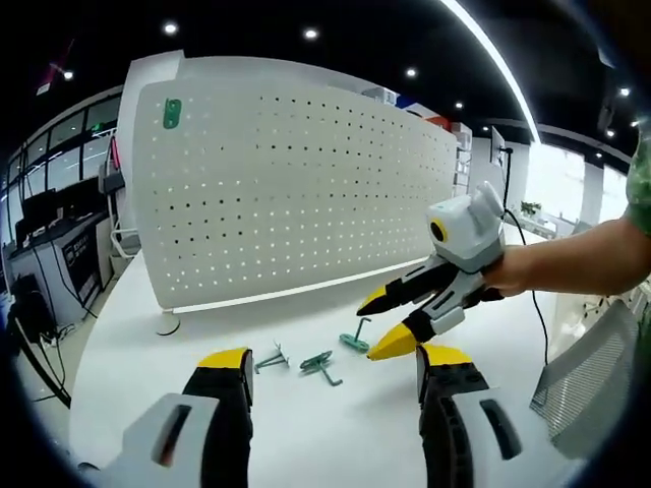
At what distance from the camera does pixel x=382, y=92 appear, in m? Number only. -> 2.268
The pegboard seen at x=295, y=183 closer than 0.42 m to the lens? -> yes
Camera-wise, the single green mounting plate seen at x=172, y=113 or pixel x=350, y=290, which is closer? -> single green mounting plate seen at x=172, y=113
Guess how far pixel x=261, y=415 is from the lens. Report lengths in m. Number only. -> 0.165
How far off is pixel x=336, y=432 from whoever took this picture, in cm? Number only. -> 15.5
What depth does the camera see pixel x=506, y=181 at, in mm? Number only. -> 1505
